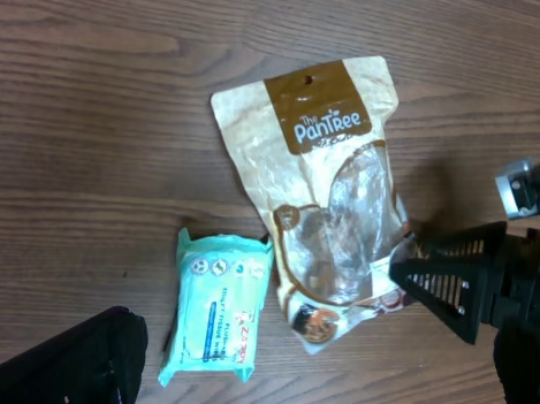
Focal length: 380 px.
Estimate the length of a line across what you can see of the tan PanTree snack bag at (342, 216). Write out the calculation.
Physical size: about 21.5 cm
Endpoints: (294, 71), (375, 314)
Apparent size = sqrt((375 - 294)^2 + (314 - 71)^2) = 256 px
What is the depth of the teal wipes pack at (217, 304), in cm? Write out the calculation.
Physical size: about 10.8 cm
Endpoints: (208, 370), (227, 235)
Apparent size = sqrt((227 - 208)^2 + (370 - 235)^2) = 136 px
Depth = focal length * physical size / apparent size = 380 * 10.8 / 136 = 30.2 cm
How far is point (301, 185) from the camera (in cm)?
29.7
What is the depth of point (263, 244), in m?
0.313
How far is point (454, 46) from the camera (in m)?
0.346
